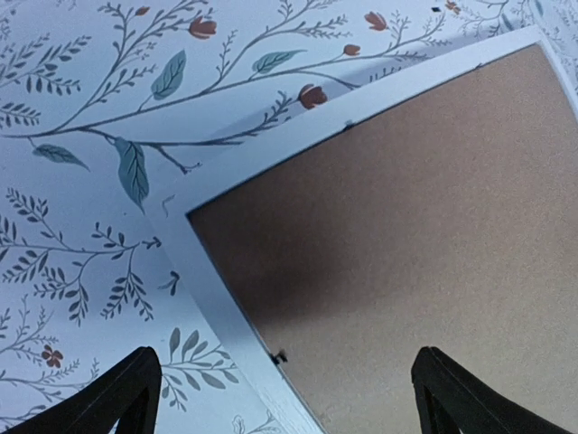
Guess how far the spot at pixel (500, 127) is from the lens. (Unit: millimeters) Digits only.

164

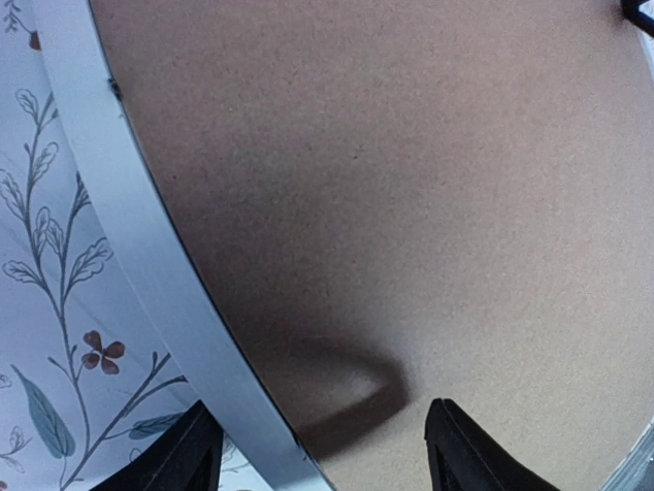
Guess how far the spot at pixel (593, 94) is from the lens. (Unit: millimeters) Digits only.

128

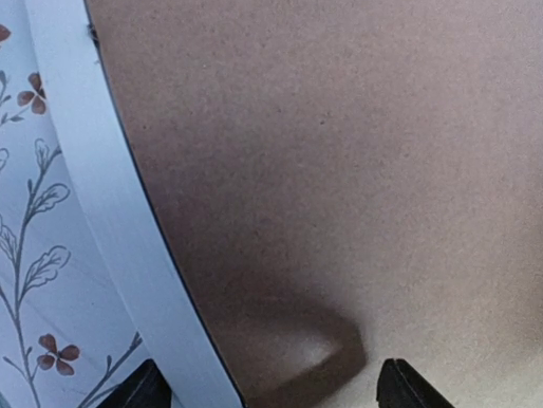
Guess how far the spot at pixel (195, 14) is from the lens. (Unit: millimeters) Digits only.

87

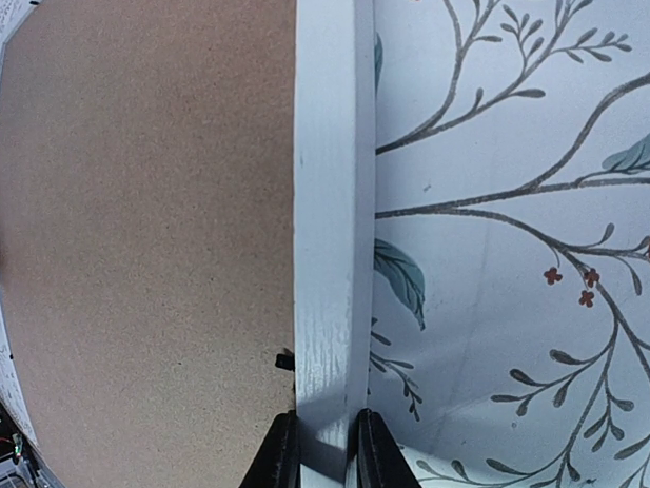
Guess how far the spot at pixel (203, 360) is from the lens. (Unit: millimeters) Digits only.

115

